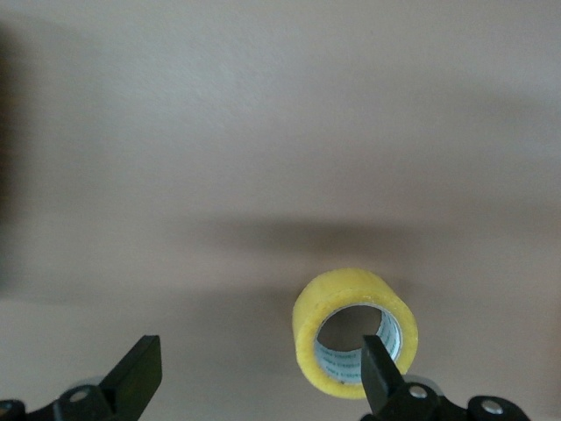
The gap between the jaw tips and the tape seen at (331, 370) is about 17.7cm.
